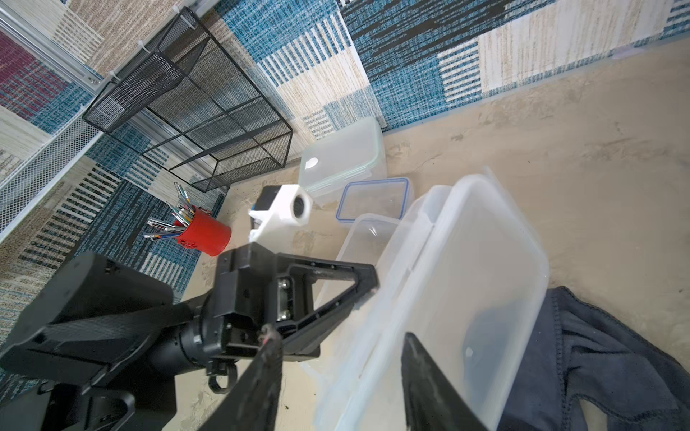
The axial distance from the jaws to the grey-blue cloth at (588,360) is 98 mm.
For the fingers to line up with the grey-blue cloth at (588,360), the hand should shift 250 mm right.
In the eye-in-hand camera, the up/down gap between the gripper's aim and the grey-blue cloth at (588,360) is 147 mm down.
